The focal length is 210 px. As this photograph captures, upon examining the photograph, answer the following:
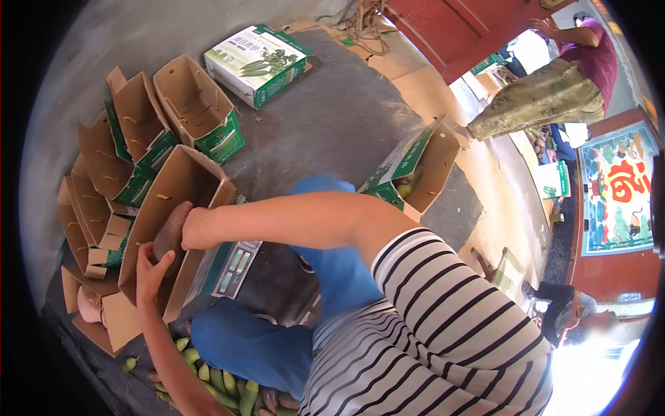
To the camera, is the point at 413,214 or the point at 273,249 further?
the point at 273,249

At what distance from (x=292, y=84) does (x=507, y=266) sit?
129.8cm

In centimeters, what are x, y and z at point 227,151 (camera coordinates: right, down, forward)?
(-39.6, -17.4, 62.6)

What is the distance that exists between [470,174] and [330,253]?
1075 mm

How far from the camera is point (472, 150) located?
1117 millimetres

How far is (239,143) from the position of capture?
2.206ft

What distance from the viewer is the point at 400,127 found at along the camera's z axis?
936mm

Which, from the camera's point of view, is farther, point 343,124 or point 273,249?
point 343,124

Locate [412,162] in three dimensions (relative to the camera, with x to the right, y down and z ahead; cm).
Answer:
(17.8, -10.6, 53.0)

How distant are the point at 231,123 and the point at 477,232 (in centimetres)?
125.7

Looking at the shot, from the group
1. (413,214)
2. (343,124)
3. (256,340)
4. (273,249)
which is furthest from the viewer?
(343,124)

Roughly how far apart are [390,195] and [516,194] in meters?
1.375

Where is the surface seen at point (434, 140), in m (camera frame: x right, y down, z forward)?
(0.379, -0.266, 0.821)

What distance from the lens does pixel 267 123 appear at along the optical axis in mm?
753

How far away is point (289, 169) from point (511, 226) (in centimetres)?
150.0

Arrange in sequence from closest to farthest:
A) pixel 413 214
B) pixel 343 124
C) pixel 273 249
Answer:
pixel 413 214
pixel 273 249
pixel 343 124

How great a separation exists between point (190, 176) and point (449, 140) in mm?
853

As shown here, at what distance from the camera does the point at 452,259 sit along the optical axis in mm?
179

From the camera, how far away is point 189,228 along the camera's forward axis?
0.915ft

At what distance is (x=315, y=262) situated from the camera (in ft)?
1.224

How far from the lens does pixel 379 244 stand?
0.231 m

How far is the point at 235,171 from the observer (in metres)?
0.700

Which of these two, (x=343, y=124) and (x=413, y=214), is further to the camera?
(x=343, y=124)
